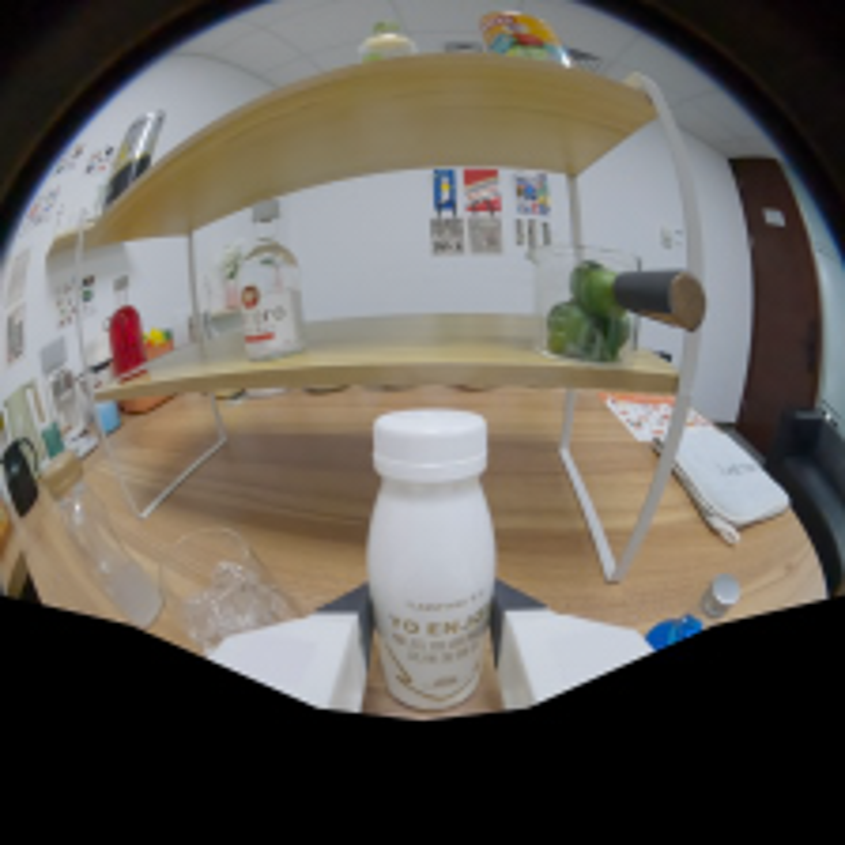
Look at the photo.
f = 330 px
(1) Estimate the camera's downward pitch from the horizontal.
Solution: Roughly 25 degrees
